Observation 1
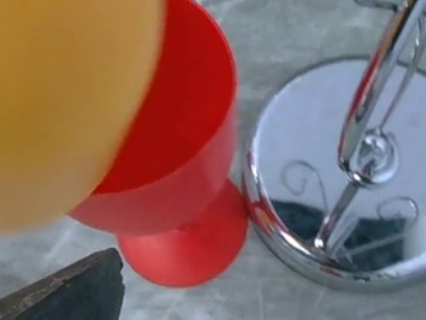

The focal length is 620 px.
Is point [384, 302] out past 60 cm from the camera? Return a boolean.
False
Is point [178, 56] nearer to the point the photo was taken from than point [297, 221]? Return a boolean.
True
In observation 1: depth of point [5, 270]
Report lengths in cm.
36.5 cm
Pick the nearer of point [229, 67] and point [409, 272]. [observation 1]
Point [229, 67]
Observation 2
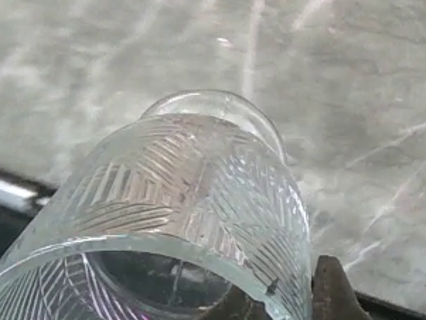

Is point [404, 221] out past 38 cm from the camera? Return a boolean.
False
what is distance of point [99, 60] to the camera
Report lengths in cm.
28.7 cm
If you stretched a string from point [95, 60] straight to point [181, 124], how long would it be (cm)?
14.4 cm
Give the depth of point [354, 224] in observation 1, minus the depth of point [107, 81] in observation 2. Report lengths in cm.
4.7 cm
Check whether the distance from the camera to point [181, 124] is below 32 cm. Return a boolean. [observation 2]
True
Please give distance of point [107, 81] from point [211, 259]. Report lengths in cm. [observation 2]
19.3 cm
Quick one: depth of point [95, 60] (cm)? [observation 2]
28.8 cm
